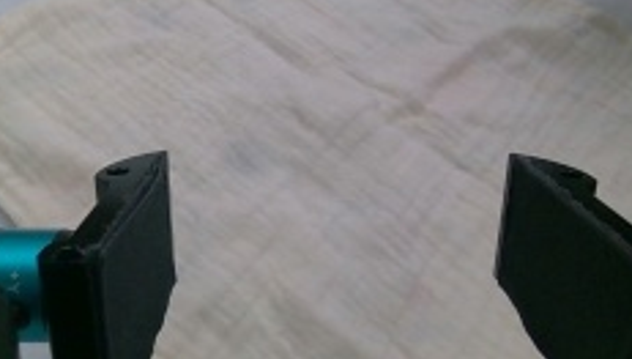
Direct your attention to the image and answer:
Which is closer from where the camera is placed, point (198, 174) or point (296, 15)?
point (198, 174)

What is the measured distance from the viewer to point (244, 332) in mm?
189

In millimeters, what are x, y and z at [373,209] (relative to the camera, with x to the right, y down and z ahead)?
(22, 11, 230)

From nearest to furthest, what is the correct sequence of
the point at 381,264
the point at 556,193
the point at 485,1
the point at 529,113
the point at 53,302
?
the point at 53,302 < the point at 556,193 < the point at 381,264 < the point at 529,113 < the point at 485,1

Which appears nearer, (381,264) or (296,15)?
(381,264)

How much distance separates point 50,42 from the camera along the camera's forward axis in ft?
0.815

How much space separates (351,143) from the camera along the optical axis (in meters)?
0.248

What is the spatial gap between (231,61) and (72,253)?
7.99 inches

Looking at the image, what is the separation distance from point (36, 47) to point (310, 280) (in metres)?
0.153

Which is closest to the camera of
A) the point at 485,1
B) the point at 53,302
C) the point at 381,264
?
the point at 53,302

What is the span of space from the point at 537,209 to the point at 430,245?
132 millimetres

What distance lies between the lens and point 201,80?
25.3 centimetres

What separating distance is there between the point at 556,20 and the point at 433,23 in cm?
7.5

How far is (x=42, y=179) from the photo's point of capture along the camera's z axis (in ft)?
0.682

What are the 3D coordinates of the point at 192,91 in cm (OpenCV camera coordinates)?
(-5.2, -3.7, 24.8)

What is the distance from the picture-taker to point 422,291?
0.213m

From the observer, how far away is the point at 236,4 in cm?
28.8

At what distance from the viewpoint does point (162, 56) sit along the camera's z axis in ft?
0.843

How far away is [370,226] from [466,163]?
5.8cm

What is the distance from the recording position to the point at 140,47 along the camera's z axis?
257 mm

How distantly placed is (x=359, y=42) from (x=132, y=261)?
0.227m

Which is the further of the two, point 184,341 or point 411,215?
point 411,215

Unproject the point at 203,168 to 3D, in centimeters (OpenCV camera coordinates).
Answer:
(-4.3, -0.4, 22.5)
